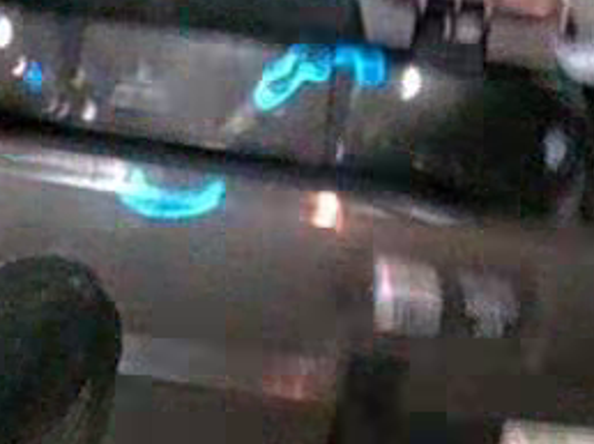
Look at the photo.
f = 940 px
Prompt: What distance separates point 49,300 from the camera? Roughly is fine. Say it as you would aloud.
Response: four inches

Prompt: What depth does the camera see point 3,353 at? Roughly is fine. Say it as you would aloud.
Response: three inches

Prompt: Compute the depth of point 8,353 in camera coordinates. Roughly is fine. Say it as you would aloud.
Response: three inches

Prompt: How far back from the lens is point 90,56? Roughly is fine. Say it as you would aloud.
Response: twenty-five inches

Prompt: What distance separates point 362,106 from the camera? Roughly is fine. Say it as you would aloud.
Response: twenty-four inches

